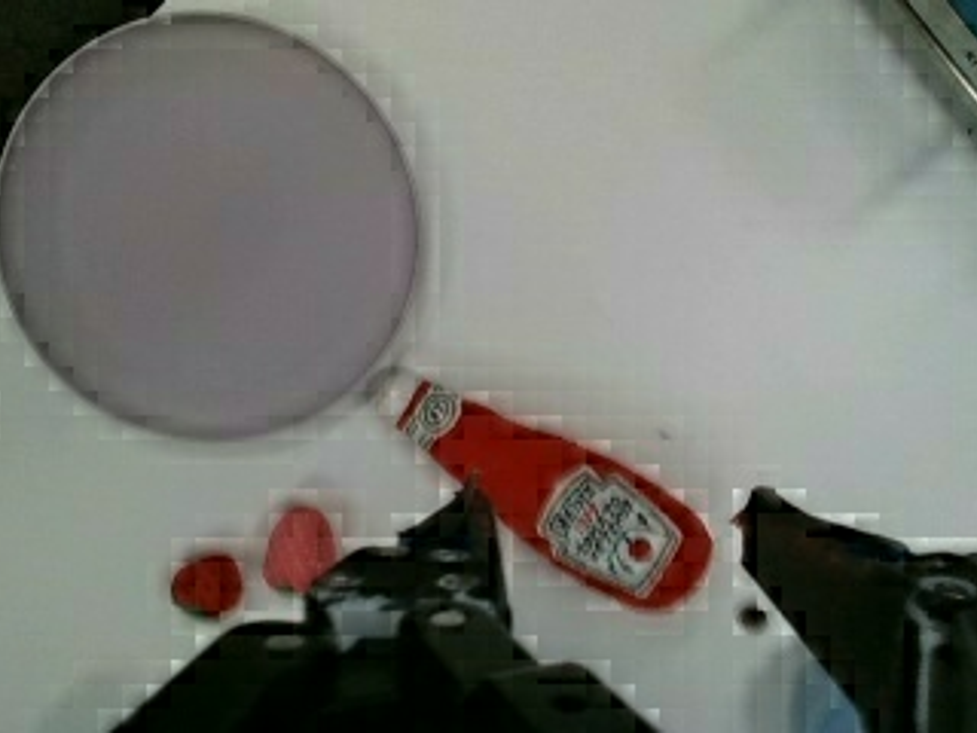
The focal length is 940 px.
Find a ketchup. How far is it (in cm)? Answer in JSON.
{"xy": [599, 520], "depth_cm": 50.8}
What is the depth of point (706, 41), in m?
0.564
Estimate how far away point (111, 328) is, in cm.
52.4
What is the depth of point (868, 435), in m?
0.563
